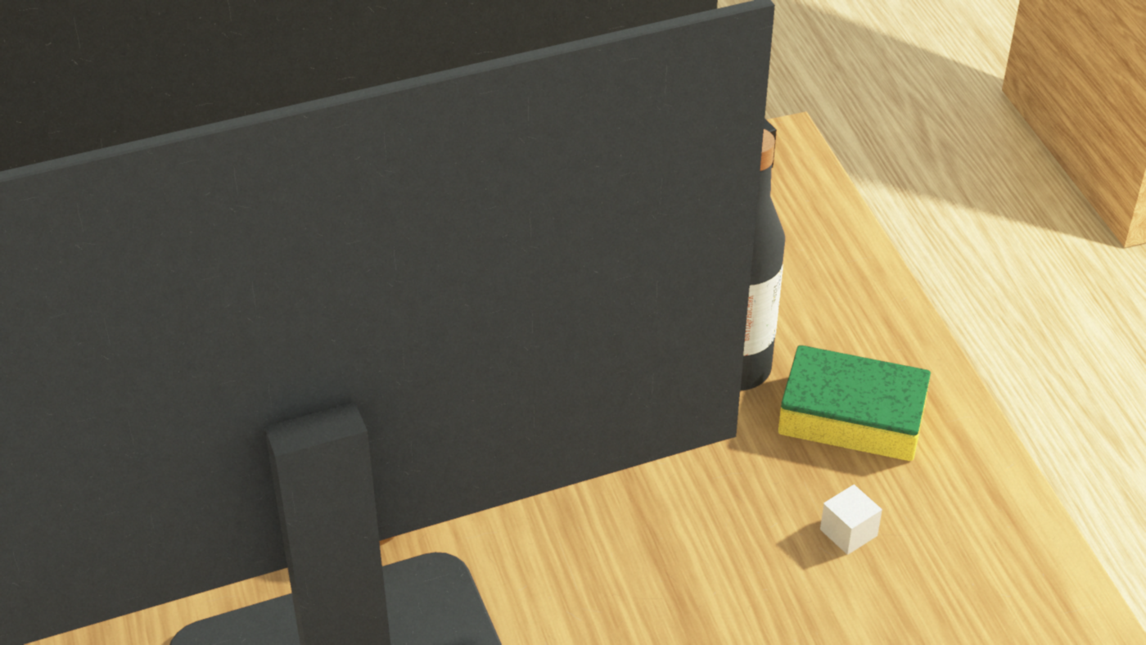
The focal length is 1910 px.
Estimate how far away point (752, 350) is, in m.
1.490
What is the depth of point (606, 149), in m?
1.068
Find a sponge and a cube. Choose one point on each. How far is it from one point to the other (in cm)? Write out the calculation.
Sponge: at (854, 402), depth: about 146.3 cm
Cube: at (850, 519), depth: about 138.7 cm
Gap across the image: about 8.3 cm
Depth gap = 146.3 - 138.7 = 7.6 cm
Distance = sqrt(gap across the image^2 + depth gap^2) = sqrt(8.3^2 + 7.6^2) = 11.3 cm
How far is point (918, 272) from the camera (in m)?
2.685
